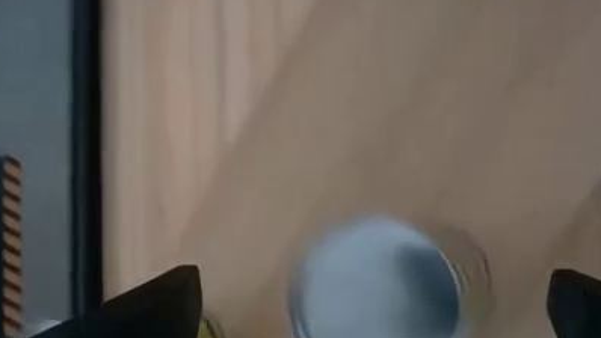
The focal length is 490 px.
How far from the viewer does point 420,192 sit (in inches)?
10.45

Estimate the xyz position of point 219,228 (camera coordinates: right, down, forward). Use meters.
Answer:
(-0.053, 0.040, 0.330)

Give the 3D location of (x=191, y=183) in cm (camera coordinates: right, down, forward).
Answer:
(-8.6, 1.2, 39.8)

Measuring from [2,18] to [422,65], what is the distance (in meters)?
0.45

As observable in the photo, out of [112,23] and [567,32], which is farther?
[112,23]

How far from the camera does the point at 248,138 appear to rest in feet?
1.07

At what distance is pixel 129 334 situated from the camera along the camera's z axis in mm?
74

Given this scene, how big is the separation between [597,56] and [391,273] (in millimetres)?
158

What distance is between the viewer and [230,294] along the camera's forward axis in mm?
317

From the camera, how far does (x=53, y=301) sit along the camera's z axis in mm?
427

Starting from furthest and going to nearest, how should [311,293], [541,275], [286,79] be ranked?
[286,79] > [541,275] > [311,293]

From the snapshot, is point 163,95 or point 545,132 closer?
point 545,132

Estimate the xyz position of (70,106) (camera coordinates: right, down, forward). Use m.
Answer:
(-0.205, -0.055, 0.464)

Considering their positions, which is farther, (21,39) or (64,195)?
(21,39)

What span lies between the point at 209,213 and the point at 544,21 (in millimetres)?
233

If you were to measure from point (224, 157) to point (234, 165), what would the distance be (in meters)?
0.06

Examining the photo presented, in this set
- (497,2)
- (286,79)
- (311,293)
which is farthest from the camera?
(286,79)

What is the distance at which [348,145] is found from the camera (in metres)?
0.29

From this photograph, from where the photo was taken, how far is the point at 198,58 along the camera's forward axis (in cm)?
42.1

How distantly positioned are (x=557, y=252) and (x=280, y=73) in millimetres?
203

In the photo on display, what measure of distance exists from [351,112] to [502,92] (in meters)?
0.09

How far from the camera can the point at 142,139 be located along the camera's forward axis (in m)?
0.44

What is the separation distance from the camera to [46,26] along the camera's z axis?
0.49 meters
